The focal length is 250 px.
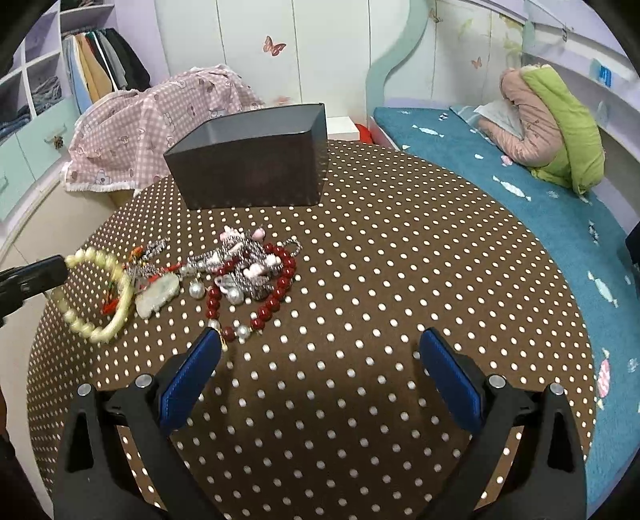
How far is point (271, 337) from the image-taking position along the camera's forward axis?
13.7 cm

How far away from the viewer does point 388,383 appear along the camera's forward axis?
113 millimetres

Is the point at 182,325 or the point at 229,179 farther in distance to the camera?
the point at 229,179

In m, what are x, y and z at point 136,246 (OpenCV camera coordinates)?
(-0.193, -0.015, 0.208)

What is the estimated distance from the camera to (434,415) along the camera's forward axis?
9.7cm

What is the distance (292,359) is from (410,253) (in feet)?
0.35

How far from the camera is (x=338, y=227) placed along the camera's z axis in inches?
7.56

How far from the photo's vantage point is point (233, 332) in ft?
0.45

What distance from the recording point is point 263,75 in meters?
1.06

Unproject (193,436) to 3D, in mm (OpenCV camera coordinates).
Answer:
(-69, 97, 97)

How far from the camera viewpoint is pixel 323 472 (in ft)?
0.28

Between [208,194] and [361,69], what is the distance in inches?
53.62

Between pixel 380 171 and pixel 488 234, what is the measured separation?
0.418 ft

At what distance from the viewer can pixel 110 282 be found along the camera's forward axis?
0.17 m

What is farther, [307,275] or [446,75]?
[446,75]

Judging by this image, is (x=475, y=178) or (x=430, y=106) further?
(x=430, y=106)

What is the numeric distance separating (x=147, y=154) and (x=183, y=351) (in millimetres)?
729

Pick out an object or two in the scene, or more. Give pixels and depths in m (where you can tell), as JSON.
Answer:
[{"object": "box", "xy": [256, 168], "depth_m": 0.188}, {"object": "bench", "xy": [400, 280], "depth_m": 0.154}, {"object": "pale bead bracelet", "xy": [105, 298]}]
